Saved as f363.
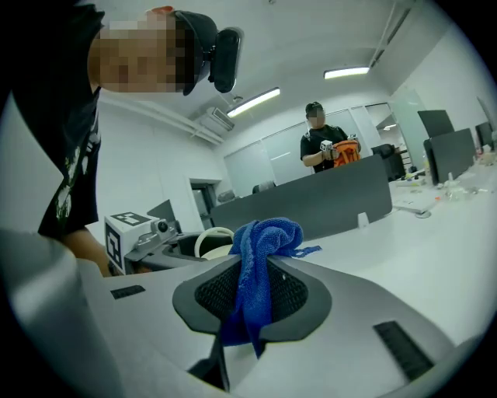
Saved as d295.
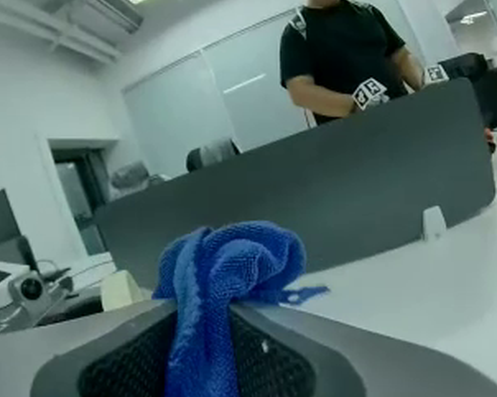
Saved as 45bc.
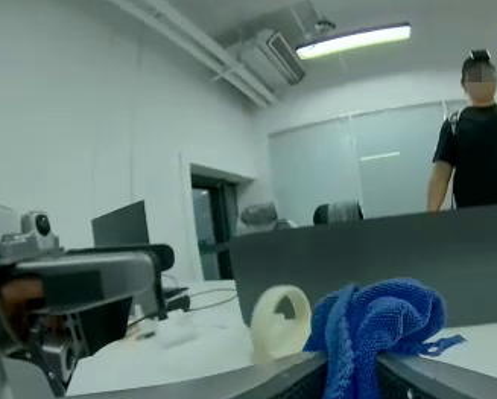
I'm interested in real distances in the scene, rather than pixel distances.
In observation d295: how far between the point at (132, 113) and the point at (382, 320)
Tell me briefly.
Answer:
Estimated: 3.11 metres.
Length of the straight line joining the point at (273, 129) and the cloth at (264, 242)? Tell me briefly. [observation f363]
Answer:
approx 2.89 metres
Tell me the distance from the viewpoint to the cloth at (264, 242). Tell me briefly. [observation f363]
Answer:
Approximately 0.10 metres.
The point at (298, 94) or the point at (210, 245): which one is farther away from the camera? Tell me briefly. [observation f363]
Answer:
The point at (298, 94) sits farther back.
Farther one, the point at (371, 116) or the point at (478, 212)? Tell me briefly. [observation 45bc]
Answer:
It would be the point at (371, 116).
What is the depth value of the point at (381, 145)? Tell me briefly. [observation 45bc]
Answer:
Estimated at 2.34 metres.
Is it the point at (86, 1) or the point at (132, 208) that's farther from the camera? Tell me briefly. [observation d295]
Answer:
The point at (86, 1) is further.
